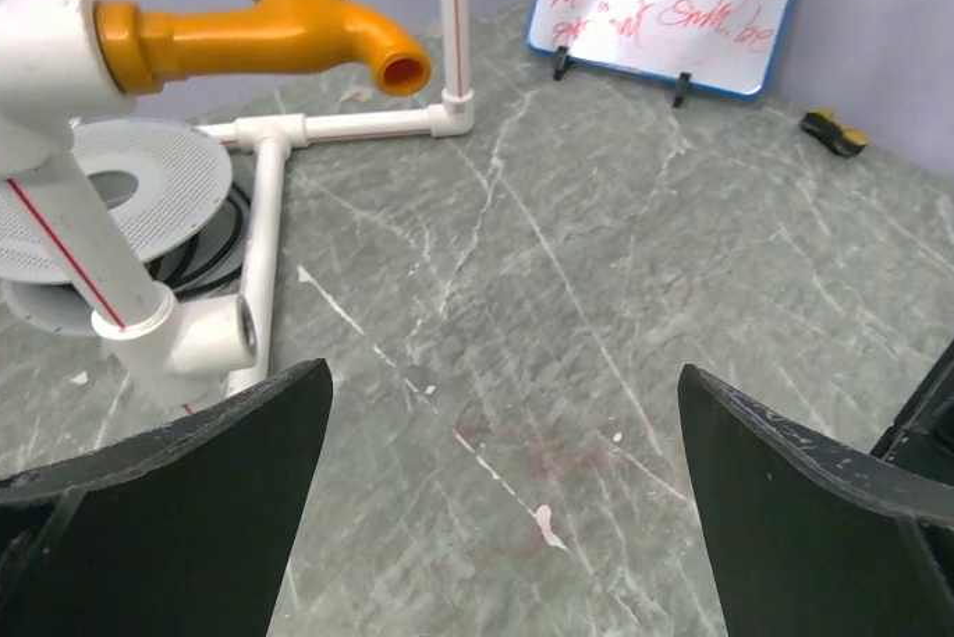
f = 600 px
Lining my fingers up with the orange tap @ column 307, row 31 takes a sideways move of 6.8 centimetres left.
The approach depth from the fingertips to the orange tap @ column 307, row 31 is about 11.1 centimetres.
